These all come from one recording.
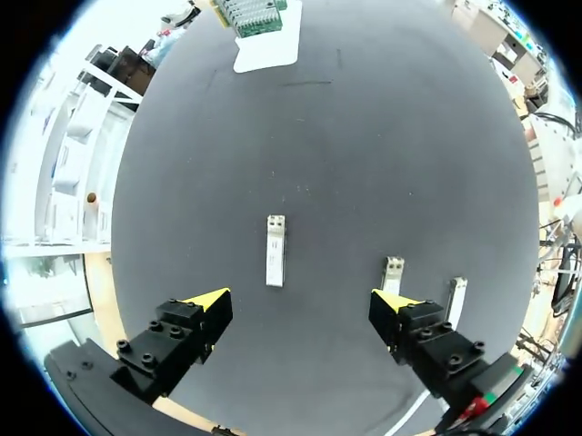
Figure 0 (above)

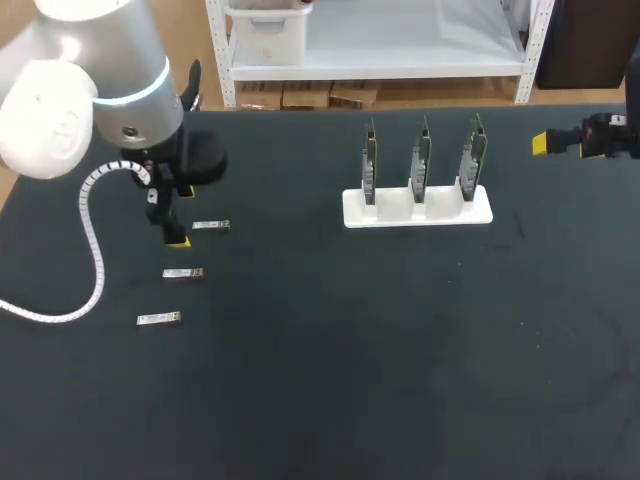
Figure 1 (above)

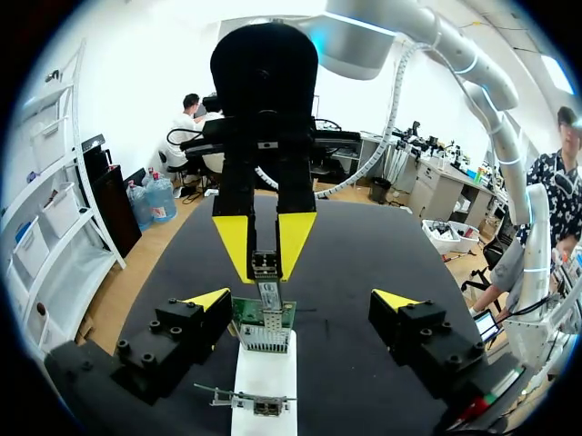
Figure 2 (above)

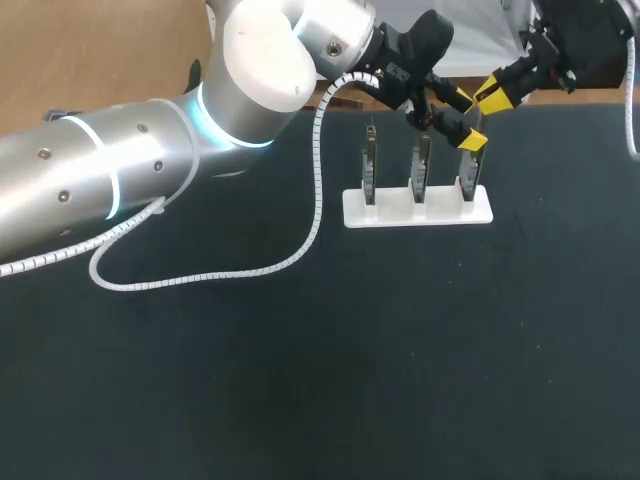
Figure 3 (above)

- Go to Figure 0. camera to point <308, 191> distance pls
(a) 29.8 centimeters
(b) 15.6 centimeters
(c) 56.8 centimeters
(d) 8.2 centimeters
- b
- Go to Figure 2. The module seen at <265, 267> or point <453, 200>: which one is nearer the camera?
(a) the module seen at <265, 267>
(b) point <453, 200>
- a
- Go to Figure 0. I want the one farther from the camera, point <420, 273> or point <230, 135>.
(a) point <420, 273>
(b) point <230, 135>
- b
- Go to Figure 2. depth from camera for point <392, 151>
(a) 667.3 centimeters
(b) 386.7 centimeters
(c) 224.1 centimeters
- c
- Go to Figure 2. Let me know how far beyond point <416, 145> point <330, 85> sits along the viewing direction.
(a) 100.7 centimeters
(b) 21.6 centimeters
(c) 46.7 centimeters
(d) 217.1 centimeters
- c
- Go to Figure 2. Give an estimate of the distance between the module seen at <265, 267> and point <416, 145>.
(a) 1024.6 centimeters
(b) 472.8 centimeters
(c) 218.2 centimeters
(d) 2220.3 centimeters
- c
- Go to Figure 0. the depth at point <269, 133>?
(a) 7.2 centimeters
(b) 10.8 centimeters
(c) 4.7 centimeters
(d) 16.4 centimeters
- d
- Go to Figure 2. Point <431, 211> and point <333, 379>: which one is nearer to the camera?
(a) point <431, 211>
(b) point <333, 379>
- b
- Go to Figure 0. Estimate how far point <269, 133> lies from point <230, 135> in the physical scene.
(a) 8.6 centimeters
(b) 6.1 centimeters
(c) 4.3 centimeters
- c
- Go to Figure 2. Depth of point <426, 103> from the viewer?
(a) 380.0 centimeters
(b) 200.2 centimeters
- b
